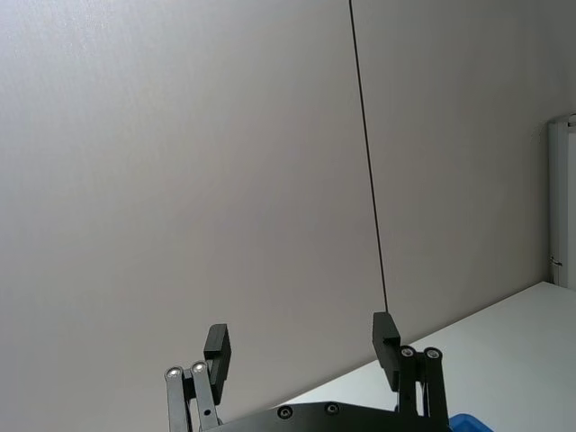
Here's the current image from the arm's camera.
Prompt: Of the spot at [112, 365] and the spot at [556, 75], which has the smaller depth?
Response: the spot at [112, 365]

Prompt: What's the camera's distance to the spot at [259, 286] in inches?
Response: 21.4 in

Prompt: In terms of depth, which comes first from the camera: the spot at [306, 65] or the spot at [490, 351]?
Response: the spot at [306, 65]

